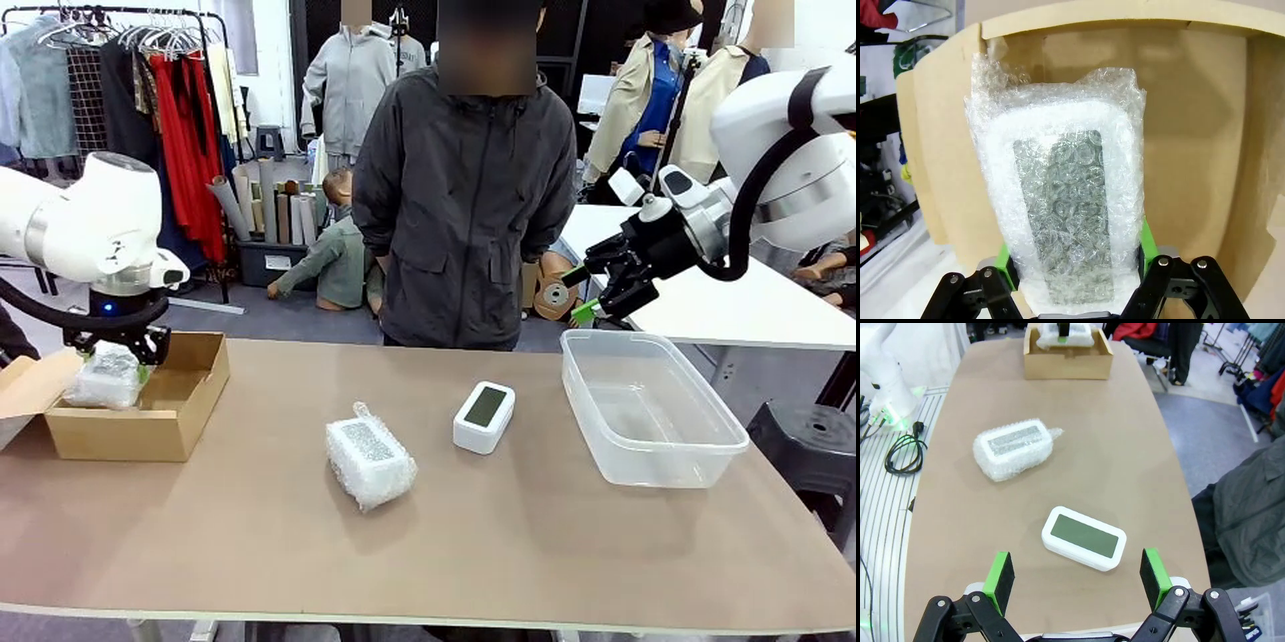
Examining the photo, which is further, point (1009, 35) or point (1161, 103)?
point (1161, 103)

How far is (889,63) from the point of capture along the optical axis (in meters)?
1.35

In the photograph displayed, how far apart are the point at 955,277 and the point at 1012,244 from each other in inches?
1.33

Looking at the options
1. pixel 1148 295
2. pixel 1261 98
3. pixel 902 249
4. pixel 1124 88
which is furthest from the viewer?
pixel 902 249

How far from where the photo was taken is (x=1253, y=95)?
150mm

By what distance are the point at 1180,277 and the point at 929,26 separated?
171.4 centimetres

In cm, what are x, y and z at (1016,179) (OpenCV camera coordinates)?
(-2.5, 0.7, 10.3)

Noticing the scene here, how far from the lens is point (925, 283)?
3.292ft

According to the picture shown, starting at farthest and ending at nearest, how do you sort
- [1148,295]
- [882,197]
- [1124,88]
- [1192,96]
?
[882,197]
[1192,96]
[1124,88]
[1148,295]

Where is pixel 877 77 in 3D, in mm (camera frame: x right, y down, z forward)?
(-1645, -717, 1435)

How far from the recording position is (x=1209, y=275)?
0.08 metres

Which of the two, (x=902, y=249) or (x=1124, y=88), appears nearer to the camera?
(x=1124, y=88)

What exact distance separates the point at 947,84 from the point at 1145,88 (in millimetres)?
154

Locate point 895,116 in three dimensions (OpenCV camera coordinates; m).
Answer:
(-0.900, -0.235, 0.962)

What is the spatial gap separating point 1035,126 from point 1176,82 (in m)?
0.14

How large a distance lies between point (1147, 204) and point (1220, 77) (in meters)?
0.13

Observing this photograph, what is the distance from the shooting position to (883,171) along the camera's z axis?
68.01 inches

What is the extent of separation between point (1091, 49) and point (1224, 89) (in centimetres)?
11.6

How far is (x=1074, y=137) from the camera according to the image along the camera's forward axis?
0.10 meters

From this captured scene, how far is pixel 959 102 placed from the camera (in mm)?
146

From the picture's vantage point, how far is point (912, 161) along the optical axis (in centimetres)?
25.3

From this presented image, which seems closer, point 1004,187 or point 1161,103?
point 1004,187

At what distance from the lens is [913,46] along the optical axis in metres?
1.06
